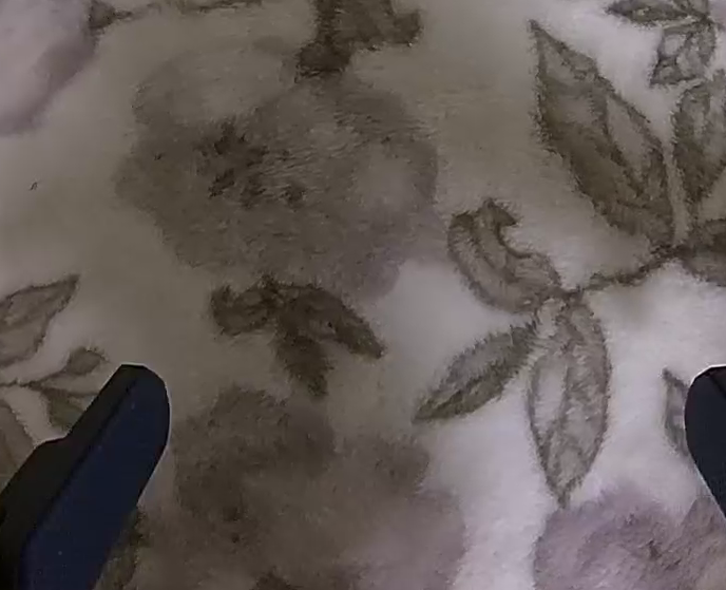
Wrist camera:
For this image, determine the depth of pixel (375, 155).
0.141 m
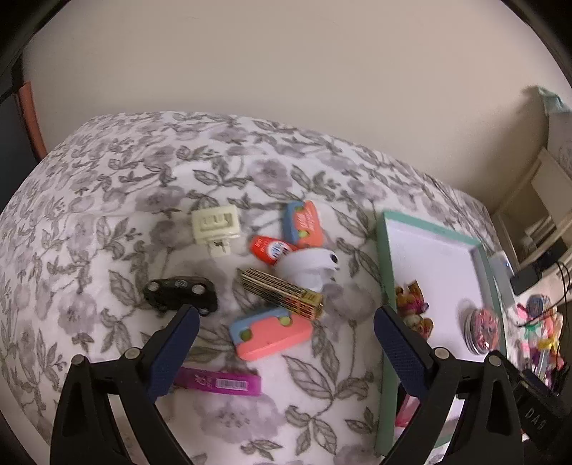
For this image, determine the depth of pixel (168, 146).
0.334 m
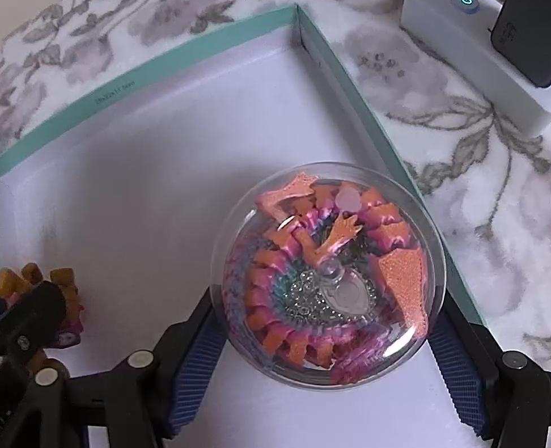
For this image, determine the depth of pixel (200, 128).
0.179 m
